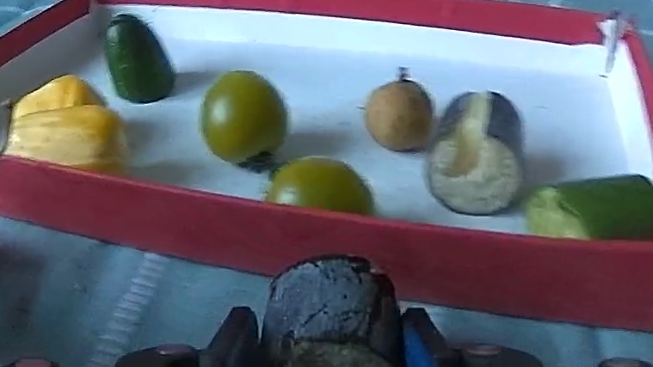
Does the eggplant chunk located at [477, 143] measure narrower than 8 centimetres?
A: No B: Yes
B
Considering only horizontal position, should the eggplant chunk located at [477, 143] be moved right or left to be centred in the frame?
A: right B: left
B
